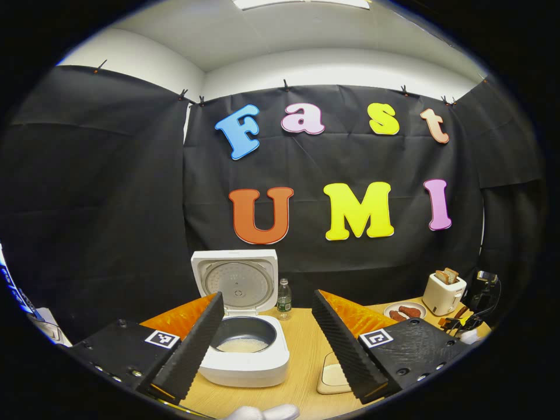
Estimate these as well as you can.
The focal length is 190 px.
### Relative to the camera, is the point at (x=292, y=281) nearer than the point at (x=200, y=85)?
Yes

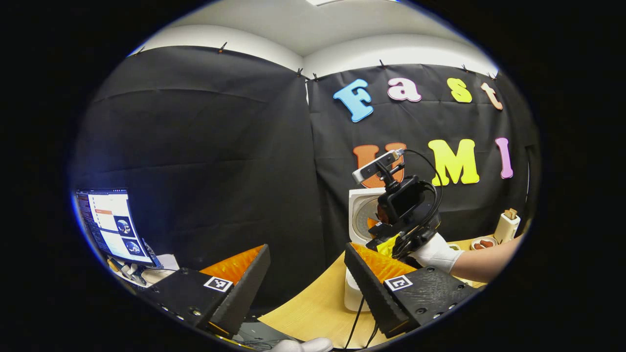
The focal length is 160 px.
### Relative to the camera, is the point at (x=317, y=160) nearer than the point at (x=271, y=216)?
No

